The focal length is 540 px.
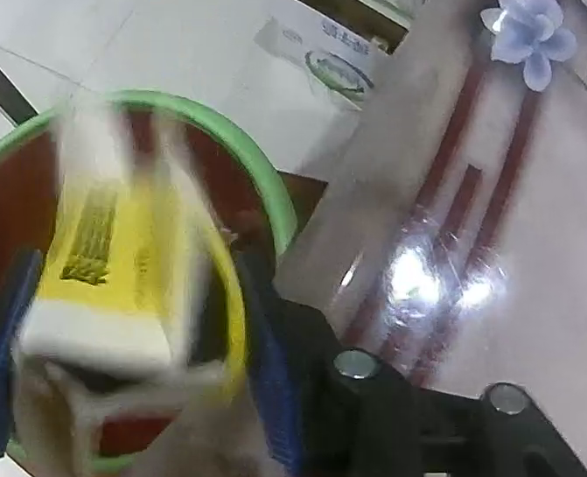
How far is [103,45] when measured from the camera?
1.111 meters

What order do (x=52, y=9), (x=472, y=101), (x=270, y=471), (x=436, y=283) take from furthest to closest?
(x=52, y=9), (x=472, y=101), (x=436, y=283), (x=270, y=471)

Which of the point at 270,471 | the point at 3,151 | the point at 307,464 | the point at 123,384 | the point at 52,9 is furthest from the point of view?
the point at 52,9

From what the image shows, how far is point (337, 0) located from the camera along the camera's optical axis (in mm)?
938

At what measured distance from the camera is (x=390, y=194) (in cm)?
23.8

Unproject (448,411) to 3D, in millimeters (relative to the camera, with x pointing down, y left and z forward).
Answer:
(29, -27, 85)

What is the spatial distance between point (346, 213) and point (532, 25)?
0.490 feet

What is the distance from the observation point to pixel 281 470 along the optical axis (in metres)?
0.205

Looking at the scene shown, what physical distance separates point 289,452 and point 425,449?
0.070ft

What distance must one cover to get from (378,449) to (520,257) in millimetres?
185

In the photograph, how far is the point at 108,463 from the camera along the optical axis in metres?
0.268

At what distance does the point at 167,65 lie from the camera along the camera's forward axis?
3.600 ft

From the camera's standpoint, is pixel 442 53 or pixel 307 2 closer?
pixel 442 53

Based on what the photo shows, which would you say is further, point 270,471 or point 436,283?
point 436,283

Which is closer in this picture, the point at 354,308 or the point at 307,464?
the point at 307,464

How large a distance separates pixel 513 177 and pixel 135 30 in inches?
42.94

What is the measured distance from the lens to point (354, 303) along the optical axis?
0.224 metres

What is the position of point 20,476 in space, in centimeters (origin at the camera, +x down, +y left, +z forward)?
(48.7, 47.6, 87.2)

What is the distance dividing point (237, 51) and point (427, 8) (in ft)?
2.890

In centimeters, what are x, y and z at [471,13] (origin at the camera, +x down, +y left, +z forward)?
(-11.3, -10.3, 26.3)

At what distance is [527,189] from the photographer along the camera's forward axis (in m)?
0.238

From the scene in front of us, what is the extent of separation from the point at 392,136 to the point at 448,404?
0.183m

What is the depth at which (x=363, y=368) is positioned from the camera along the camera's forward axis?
85mm
